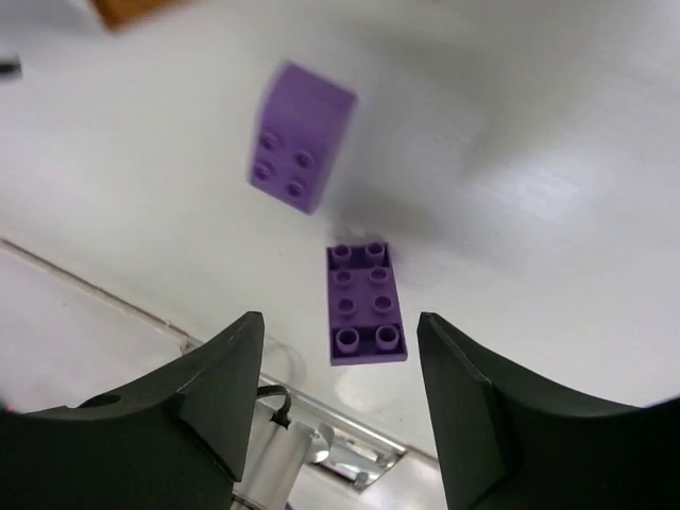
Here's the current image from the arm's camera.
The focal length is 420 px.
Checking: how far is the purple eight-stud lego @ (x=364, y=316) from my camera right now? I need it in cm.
17.7 cm, roughly.

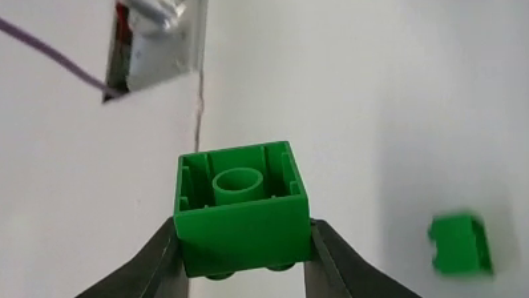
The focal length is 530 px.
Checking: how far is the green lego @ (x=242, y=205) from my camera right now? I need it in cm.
12.4 cm, roughly.

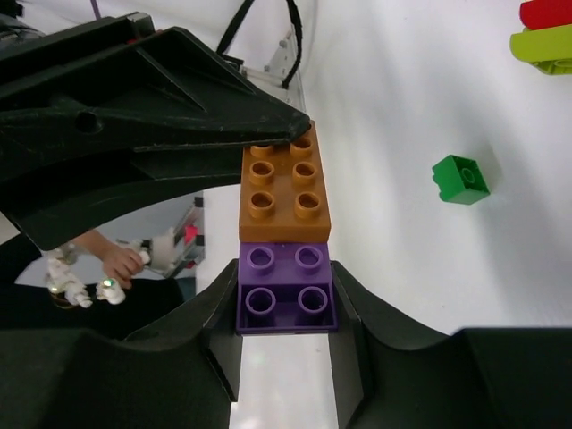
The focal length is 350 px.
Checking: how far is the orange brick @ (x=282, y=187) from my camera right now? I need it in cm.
13.5 cm, roughly.

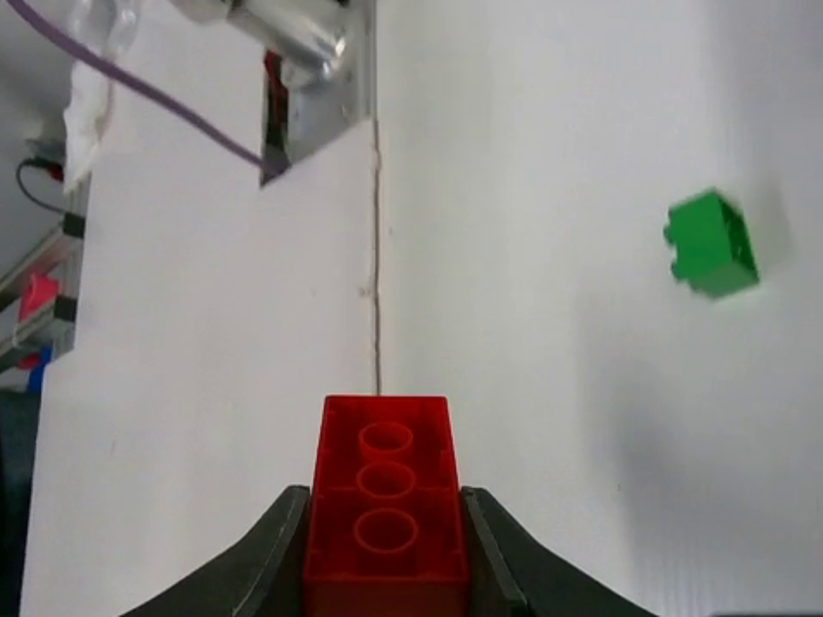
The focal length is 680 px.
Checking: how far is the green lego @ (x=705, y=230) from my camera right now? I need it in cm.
25.5 cm, roughly.

